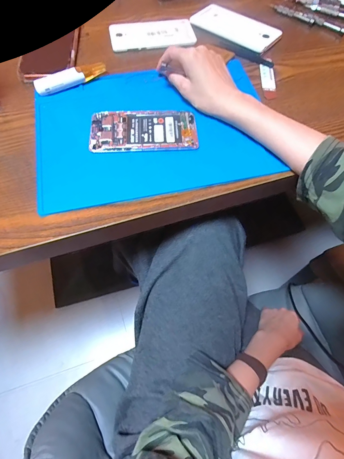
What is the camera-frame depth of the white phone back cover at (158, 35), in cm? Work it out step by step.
Edge pixels: (110, 39), (194, 31)
True size across the line of sight ≈ 14.6 cm
Size in the image = √((194 - 110)² + (39 - 31)²) = 84 px
Focal length ≈ 280 px
Distance from the camera = focal length × true size / size in the image = 280 × 14.6 / 84 = 48.7 cm
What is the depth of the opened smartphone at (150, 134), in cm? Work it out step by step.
Edge pixels: (90, 133), (196, 128)
True size across the line of sight ≈ 14.4 cm
Size in the image = √((196 - 90)² + (133 - 128)²) = 106 px
Distance from the camera = focal length × true size / size in the image = 280 × 14.4 / 106 = 38.0 cm
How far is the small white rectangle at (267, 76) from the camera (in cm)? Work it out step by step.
Edge pixels: (268, 59), (273, 98)
True size across the line of sight ≈ 6.2 cm
Size in the image = √((273 - 268)² + (98 - 59)²) = 39 px
Distance from the camera = focal length × true size / size in the image = 280 × 6.2 / 39 = 44.5 cm
